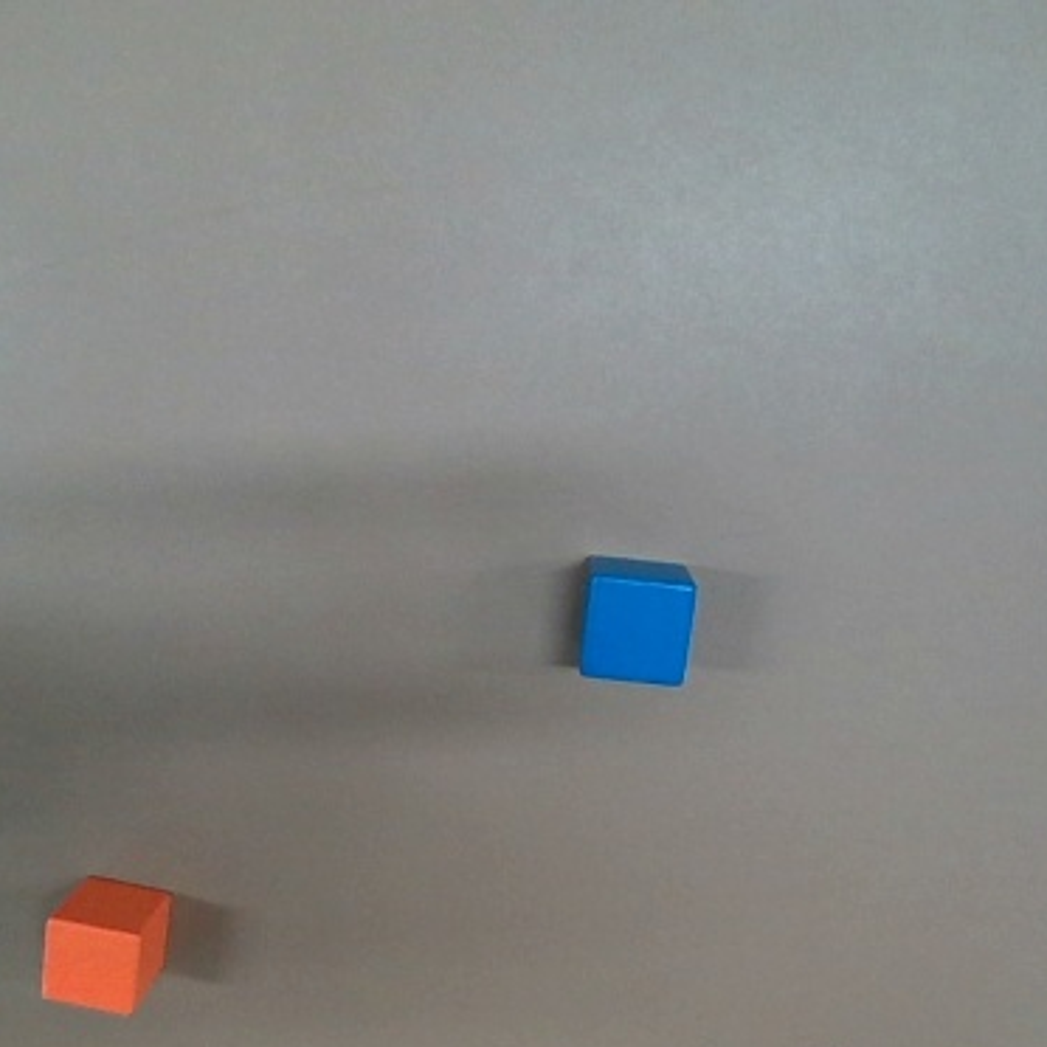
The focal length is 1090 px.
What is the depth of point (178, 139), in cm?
49.7
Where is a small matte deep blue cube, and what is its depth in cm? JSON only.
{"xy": [640, 603], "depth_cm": 50.8}
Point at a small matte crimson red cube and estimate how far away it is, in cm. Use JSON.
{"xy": [108, 930], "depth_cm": 56.6}
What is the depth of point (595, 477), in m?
0.537
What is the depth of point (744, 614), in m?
0.554
